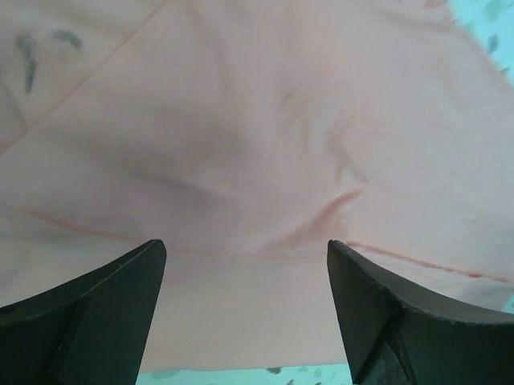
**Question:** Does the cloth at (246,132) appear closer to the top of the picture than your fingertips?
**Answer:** Yes

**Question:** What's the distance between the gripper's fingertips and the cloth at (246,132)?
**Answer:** About 76 mm

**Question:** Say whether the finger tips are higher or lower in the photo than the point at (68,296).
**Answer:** Higher

